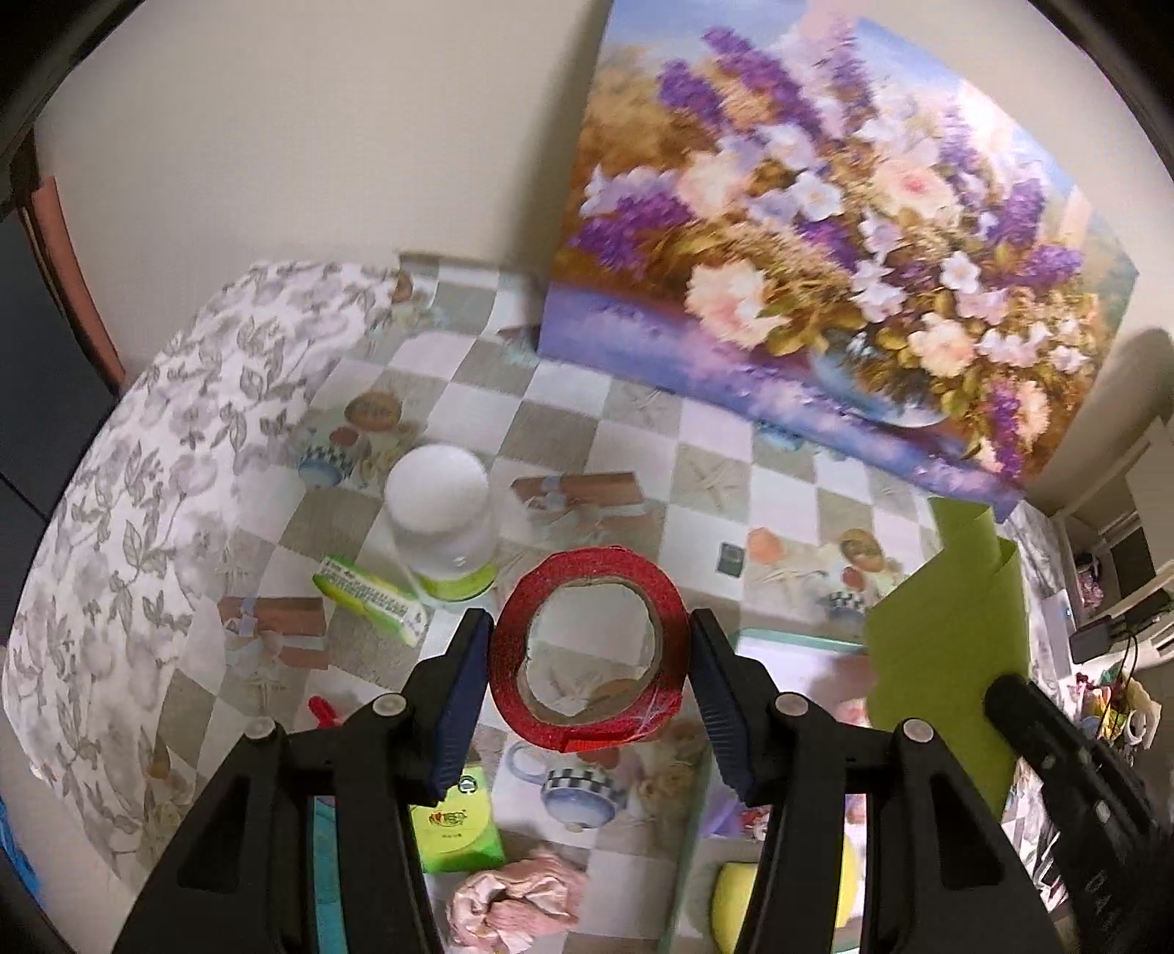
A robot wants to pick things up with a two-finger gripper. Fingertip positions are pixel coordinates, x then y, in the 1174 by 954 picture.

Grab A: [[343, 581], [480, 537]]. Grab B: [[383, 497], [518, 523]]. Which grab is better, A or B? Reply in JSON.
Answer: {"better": "B", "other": "finger_hits_object"}

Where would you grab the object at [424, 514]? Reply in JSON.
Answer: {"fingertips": [[375, 544], [510, 501]]}

